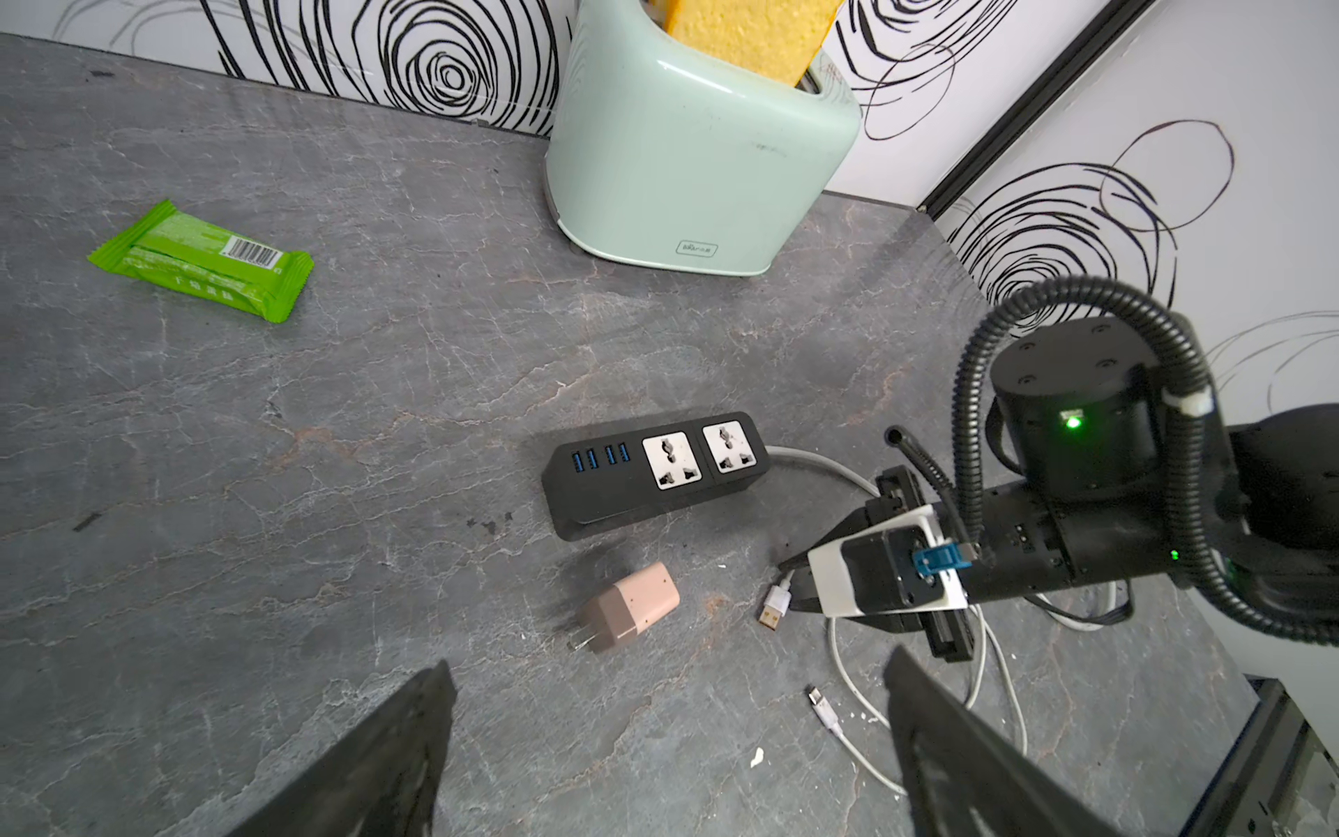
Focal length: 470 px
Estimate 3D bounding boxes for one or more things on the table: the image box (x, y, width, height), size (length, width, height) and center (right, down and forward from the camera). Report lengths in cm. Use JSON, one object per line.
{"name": "green snack package", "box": [89, 200, 225, 123], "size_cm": [9.1, 4.4, 1.8], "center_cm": [-26.4, -8.3, 26.9]}

